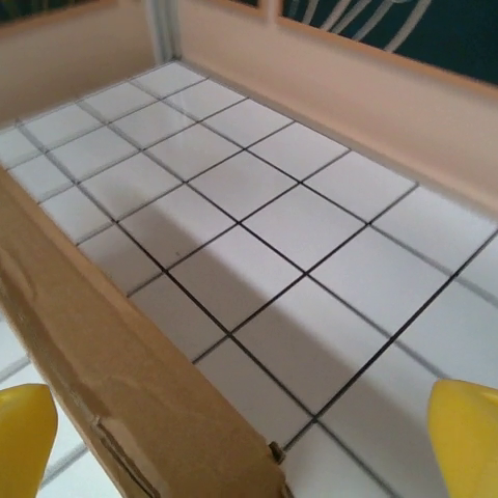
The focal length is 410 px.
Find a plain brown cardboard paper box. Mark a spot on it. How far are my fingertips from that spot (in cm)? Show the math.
Where the fingertips would meet: pixel (241, 404), depth ≈ 9.3 cm
Plain brown cardboard paper box: pixel (166, 436), depth ≈ 13.8 cm
Ahead = object depth − fingertip depth = 13.8 − 9.3 = 4.5 cm
Right of the fingertips ≈ -2.4 cm
Down from the fingertips ≈ 2.7 cm
Total distance = √(ahead² + right² + down²) = √(4.5² + (-2.4)² + 2.7²) = 5.8 cm
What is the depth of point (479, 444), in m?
0.075
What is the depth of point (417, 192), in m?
0.475
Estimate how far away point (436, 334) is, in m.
0.351
